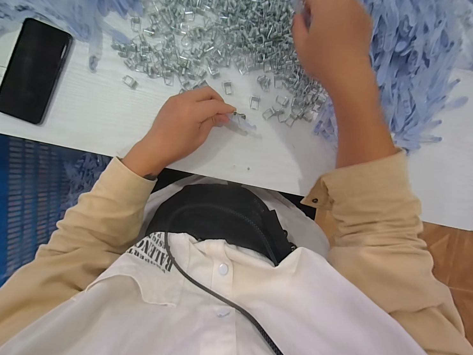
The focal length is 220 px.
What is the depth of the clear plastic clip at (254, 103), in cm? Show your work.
Endpoints: (255, 95), (255, 110)
Physical size ≈ 2.6 cm
Size in the image = 110 − 95 = 15 px
Depth = focal length × physical size / size in the image = 220 × 2.6 / 15 = 38.1 cm
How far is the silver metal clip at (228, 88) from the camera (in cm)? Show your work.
Endpoints: (227, 81), (229, 95)
Physical size ≈ 2.5 cm
Size in the image = √((229 − 227)² + (95 − 81)²) = 14 px
Depth = focal length × physical size / size in the image = 220 × 2.5 / 14 = 39.3 cm
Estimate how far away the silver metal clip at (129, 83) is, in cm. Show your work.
Endpoints: (123, 76), (136, 87)
Physical size ≈ 2.8 cm
Size in the image = √((136 − 123)² + (87 − 76)²) = 17 px
Depth = focal length × physical size / size in the image = 220 × 2.8 / 17 = 36.2 cm
